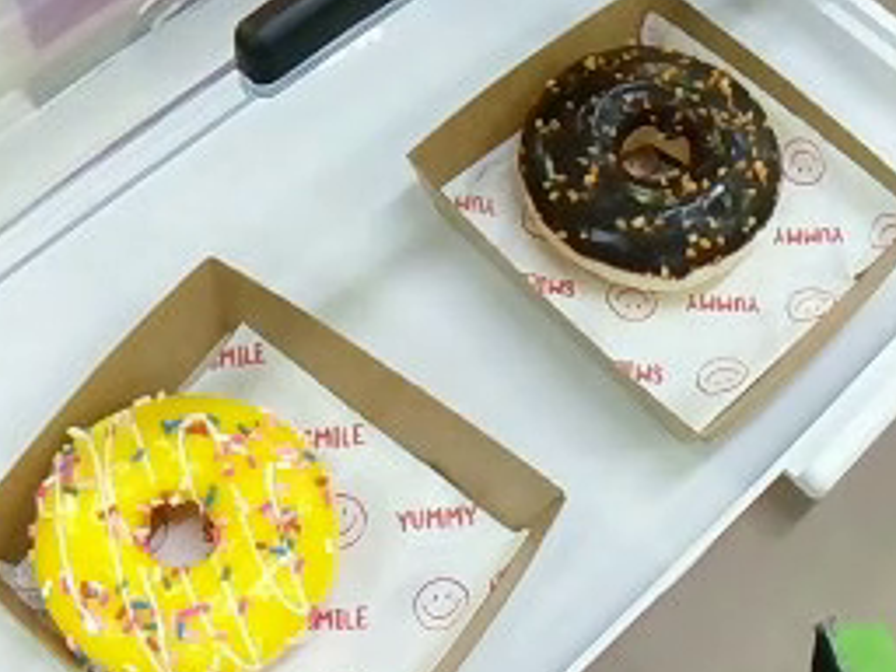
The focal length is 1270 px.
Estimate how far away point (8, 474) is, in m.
0.376
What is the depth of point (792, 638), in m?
0.391
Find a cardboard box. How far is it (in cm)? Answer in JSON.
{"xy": [215, 299], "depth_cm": 41.2}
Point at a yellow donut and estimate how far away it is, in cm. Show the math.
Pixel: (145, 621)
Opposite edges: (33, 542), (334, 542)
Apparent span = 334 - 33 = 301 px
True span ~ 9.1 cm
Distance = focal length * true span / apparent span = 1270 * 9.1 / 301 = 38.4 cm
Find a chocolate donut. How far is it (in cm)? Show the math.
Pixel: (645, 152)
Opposite edges: (519, 166), (778, 166)
Apparent span = 778 - 519 = 259 px
True span ~ 9.1 cm
Distance = focal length * true span / apparent span = 1270 * 9.1 / 259 = 44.6 cm
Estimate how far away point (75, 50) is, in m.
0.269
